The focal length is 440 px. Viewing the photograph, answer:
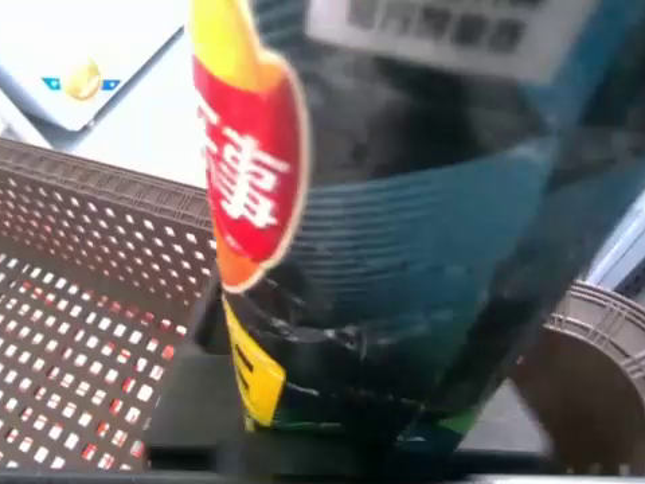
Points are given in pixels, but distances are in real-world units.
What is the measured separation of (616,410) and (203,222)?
0.499 feet

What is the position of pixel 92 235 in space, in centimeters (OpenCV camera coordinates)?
(-11.8, -0.3, 21.4)

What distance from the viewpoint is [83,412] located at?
8.25 inches

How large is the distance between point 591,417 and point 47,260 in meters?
0.277

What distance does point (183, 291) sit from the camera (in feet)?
0.709

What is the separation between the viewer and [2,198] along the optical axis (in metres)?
0.224

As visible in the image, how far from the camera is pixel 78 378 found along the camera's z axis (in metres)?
0.218

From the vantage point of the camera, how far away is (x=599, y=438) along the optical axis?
5.54 inches

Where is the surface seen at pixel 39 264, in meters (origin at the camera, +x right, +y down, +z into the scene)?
(-0.176, 0.014, 0.256)

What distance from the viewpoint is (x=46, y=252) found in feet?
0.812

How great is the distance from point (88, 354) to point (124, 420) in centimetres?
4.4

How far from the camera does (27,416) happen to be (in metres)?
0.211

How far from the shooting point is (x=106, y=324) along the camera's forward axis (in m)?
0.236

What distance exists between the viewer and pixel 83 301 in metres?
0.242

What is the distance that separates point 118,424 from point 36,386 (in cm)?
5.6

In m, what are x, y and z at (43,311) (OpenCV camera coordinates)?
(-0.163, 0.041, 0.241)

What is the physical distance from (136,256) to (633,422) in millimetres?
199
